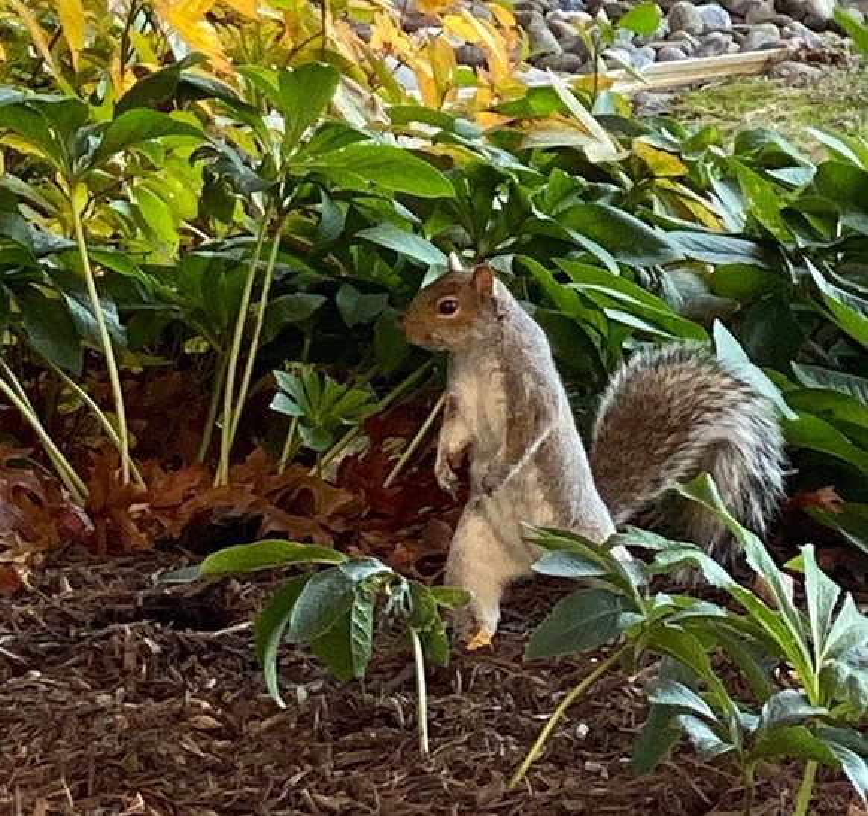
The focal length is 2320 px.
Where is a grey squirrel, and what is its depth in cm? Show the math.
Location: (548, 443)
Endpoints: (446, 410), (780, 479)
Size in the image = sqrt((780 - 446)^2 + (479 - 410)^2) = 341 px
Real size: about 22.8 cm
Depth = focal length * real size / size in the image = 2320 * 22.8 / 341 = 155.1 cm
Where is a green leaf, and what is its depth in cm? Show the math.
Location: (266, 557)
Endpoints: (202, 563), (339, 552)
Size in the image = sqrt((339 - 202)^2 + (563 - 552)^2) = 137 px
Real size: about 7.8 cm
Depth = focal length * real size / size in the image = 2320 * 7.8 / 137 = 132.1 cm
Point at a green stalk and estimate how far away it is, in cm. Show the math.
Location: (105, 337)
Endpoints: (72, 185), (129, 481)
Size in the image = sqrt((129 - 72)^2 + (481 - 185)^2) = 301 px
Real size: about 22.0 cm
Depth = focal length * real size / size in the image = 2320 * 22.0 / 301 = 169.6 cm
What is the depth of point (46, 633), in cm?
154.4
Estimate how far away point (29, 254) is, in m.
1.691
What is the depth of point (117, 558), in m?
1.666
